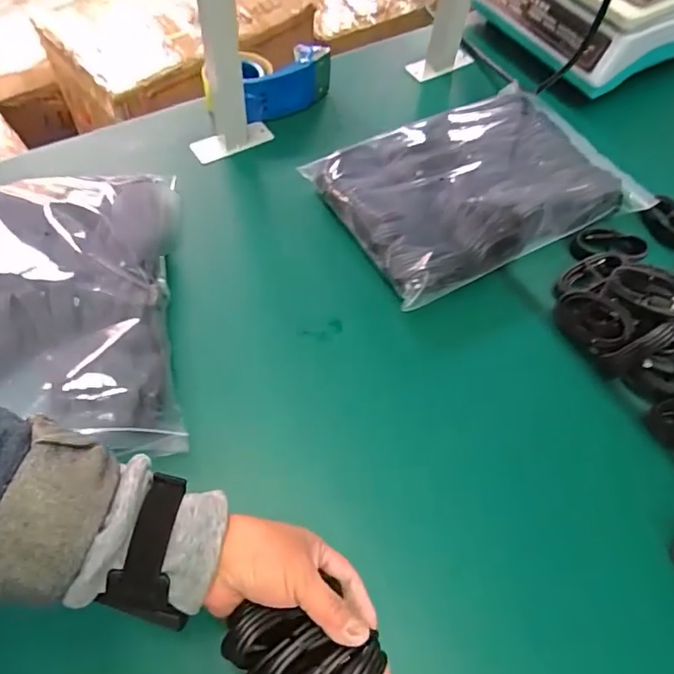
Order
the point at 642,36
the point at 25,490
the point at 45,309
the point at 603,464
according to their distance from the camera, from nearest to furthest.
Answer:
the point at 25,490, the point at 45,309, the point at 603,464, the point at 642,36

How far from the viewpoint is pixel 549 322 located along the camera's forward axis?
0.57 metres

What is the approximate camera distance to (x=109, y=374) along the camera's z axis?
45.6 centimetres

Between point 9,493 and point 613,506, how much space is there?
0.51m

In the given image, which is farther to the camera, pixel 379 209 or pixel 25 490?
pixel 379 209

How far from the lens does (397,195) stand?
0.58 m

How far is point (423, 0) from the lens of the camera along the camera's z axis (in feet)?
5.07

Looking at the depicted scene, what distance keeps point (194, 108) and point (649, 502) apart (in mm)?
692

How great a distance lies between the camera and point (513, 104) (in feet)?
2.25

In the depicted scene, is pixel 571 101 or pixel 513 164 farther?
pixel 571 101

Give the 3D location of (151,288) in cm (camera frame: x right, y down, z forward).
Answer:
(-17.8, -4.7, 50.7)

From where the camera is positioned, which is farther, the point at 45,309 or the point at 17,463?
the point at 45,309

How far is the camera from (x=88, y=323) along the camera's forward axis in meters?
0.47

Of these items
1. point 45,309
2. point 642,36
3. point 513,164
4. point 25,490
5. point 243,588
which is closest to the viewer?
point 25,490

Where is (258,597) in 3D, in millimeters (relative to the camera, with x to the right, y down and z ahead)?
(-46, 153, 306)

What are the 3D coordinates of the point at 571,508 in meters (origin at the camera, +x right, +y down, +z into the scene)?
(0.236, 0.172, 0.537)

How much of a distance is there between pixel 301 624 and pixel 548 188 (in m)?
0.51

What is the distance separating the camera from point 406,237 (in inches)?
21.69

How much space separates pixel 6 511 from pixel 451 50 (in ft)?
2.56

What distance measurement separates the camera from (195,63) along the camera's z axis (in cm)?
116.6

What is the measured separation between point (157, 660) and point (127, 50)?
57.43 inches

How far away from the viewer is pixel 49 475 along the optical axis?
279mm

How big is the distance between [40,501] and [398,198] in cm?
44.8
